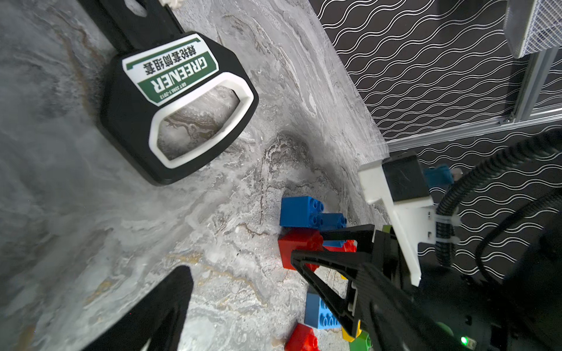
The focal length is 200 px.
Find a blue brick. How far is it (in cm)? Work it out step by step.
Location: (301, 208)
Endpoints: (280, 211), (320, 212)
Apparent size = sqrt((320 - 280)^2 + (212 - 211)^2) = 40 px
Physical size ≈ 4.6 cm
Distance = focal length * physical size / apparent size = 200 * 4.6 / 40 = 23.0 cm
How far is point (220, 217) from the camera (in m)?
0.17
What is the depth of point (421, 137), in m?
0.83
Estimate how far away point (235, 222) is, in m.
0.18
